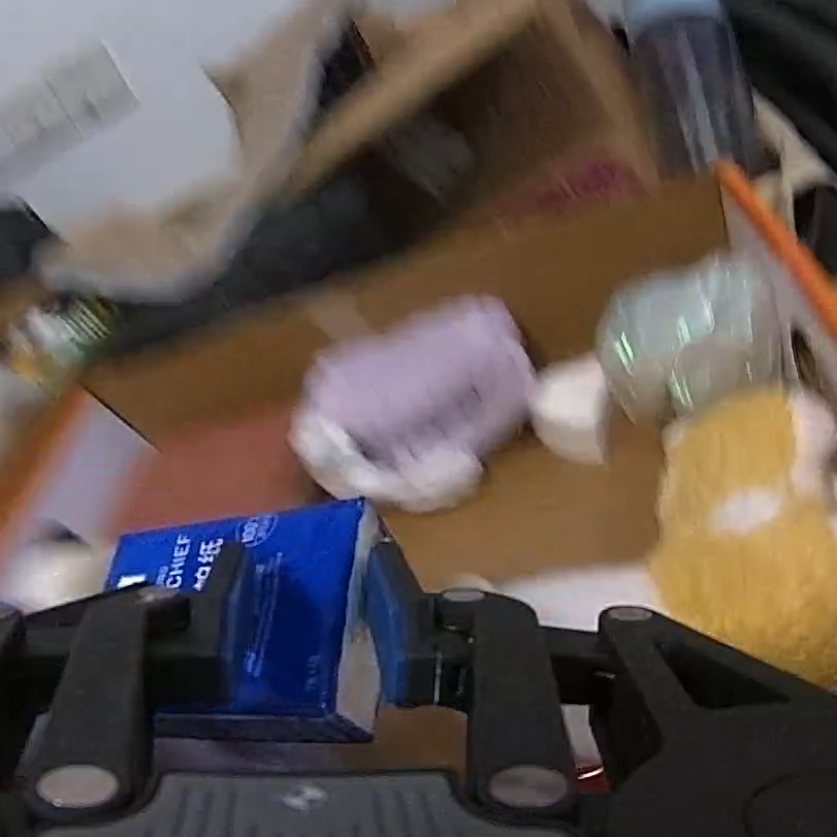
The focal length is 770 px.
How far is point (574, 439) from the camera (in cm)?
27.6
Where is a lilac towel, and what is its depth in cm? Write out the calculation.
Position in the image: (451, 378)
Edges: (341, 427), (526, 353)
Size in pixels = sqrt((526 - 341)**2 + (427 - 353)**2) = 199 px
Actual size ~ 7.7 cm
Depth = focal length * actual size / size in pixels = 770 * 7.7 / 199 = 29.8 cm
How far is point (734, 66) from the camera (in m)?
0.372
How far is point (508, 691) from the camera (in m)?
0.074
